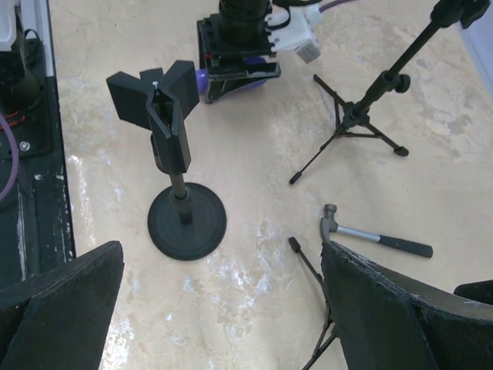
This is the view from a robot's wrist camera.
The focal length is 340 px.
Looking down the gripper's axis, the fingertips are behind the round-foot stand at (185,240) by 18 cm.
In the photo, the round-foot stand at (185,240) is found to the left of the gripper.
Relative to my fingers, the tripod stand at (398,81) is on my right.
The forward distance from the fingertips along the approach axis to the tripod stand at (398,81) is 27 cm.
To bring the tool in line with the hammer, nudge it right.
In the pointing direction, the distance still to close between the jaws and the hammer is 18 cm.
